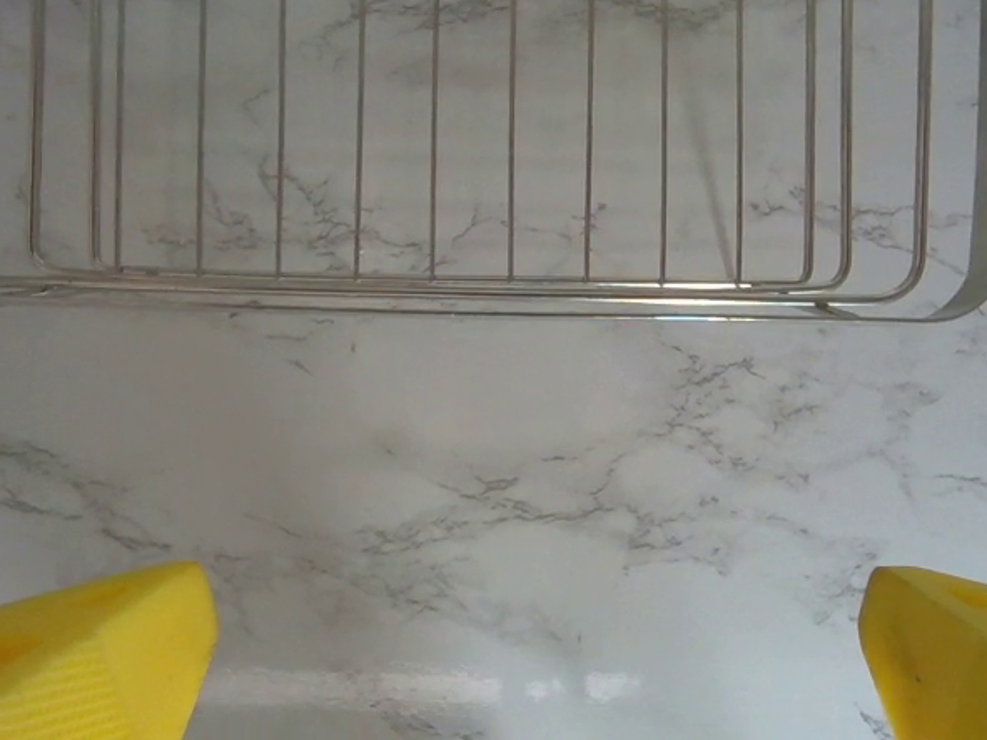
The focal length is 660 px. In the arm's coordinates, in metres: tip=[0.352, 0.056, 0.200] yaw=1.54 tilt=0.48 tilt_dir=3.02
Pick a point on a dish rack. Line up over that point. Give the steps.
Dish rack: at (501, 286)
Going straight down, the gripper lands at: (519, 448)
Offset right in the picture ≈ -0.008 m
Offset up in the picture ≈ 0.070 m
Picture right, in the arm's axes = (cos(yaw), sin(yaw)) = (cos(1.54), sin(1.54)) = (0.031, 1.000)
Picture up, in the arm's axes = (-sin(yaw), cos(yaw)) = (-1.000, 0.031)
Move = offset right × picture right + offset up × picture up = -0.008 × (0.031, 1.000) + 0.070 × (-1.000, 0.031) = (-0.070, -0.006) m
Target = tip + move = (0.352, 0.056) + (-0.070, -0.006) = (0.282, 0.050) m
Length of the move = √((-0.070)² + (-0.006)²) = 0.070 m
Lined up already (within 0.02 m)? 0.070 ≥ 0.02, so no
